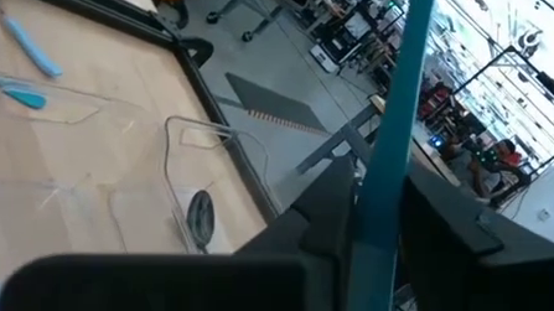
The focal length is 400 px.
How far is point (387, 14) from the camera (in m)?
4.782
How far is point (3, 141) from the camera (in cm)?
35.1
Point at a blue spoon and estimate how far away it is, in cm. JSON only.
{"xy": [31, 99], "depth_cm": 40.5}
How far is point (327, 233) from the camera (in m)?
0.064
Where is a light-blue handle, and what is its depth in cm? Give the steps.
Position in the image: (51, 70)
Edges: (2, 16), (57, 76)
Apparent size = √((57 - 2)² + (76 - 16)²) = 81 px
Physical size ≈ 9.3 cm
Depth = focal length × physical size / apparent size = 400 × 9.3 / 81 = 45.9 cm
